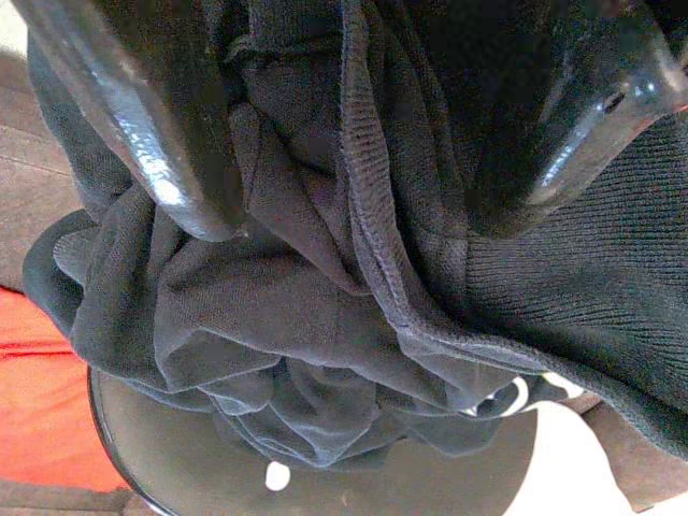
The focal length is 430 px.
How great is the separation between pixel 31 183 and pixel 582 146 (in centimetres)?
59.1

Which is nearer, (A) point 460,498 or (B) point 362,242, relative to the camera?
(B) point 362,242

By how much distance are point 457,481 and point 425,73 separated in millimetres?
360

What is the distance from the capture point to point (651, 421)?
98mm

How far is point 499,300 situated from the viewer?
112 mm

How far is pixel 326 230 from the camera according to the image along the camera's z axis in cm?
13.1

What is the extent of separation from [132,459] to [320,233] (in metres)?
0.241

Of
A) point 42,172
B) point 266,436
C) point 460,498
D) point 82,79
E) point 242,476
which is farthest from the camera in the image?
point 42,172

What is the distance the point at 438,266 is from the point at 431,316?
0.014m

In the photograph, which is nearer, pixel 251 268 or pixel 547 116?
pixel 547 116

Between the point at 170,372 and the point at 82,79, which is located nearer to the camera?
the point at 82,79

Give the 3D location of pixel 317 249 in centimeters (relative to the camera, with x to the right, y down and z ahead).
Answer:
(-0.8, -0.4, 13.0)

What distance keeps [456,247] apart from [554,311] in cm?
2.8

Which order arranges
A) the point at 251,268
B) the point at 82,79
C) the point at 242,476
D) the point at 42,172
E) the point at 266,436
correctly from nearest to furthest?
the point at 82,79, the point at 251,268, the point at 266,436, the point at 242,476, the point at 42,172

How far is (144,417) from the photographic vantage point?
27.9 cm

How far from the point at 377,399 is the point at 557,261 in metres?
0.124

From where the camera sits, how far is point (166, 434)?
0.279m

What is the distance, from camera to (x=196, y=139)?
0.065 metres

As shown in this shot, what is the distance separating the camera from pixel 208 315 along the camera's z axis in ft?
0.454

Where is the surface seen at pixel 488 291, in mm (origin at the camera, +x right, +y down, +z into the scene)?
(37, 7, 113)

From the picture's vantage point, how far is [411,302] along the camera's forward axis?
0.106 m

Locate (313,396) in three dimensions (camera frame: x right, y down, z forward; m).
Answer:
(-0.015, 0.060, 0.194)

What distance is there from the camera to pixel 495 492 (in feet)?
1.286
